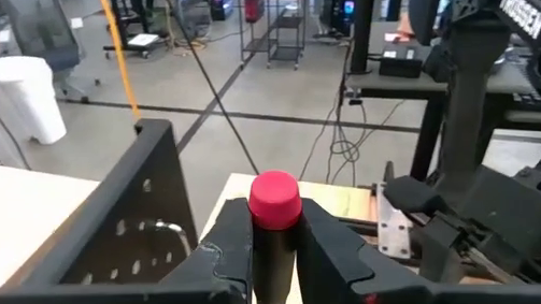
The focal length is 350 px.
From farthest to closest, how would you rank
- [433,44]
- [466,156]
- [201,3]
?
[201,3], [433,44], [466,156]

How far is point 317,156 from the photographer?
242.6 centimetres

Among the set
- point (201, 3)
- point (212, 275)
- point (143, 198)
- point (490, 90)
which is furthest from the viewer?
point (201, 3)

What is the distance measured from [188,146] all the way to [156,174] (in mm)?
2487

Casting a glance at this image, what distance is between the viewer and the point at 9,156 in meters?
2.431

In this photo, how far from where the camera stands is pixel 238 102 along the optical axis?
3093 mm

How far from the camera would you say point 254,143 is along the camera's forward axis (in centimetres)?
258.2

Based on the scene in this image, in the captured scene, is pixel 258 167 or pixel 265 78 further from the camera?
pixel 265 78

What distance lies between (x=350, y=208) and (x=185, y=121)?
2374 millimetres

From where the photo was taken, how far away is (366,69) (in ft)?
3.500

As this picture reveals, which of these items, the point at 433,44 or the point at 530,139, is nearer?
the point at 433,44

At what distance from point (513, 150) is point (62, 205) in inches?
101.98

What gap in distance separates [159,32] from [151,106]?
6.407 feet

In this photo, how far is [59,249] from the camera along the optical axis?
0.112 metres

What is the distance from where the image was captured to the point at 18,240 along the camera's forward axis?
820 mm

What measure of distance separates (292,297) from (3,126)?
3.000 m

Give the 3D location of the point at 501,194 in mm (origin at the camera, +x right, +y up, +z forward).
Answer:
(131, -24, 205)

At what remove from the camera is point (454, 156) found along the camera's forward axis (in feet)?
1.686

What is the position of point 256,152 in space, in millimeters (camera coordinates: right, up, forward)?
(-105, -1, 2492)

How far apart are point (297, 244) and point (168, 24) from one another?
4979 millimetres

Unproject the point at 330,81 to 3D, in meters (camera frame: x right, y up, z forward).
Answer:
(0.565, 0.674, 3.366)

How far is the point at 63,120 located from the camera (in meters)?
2.945
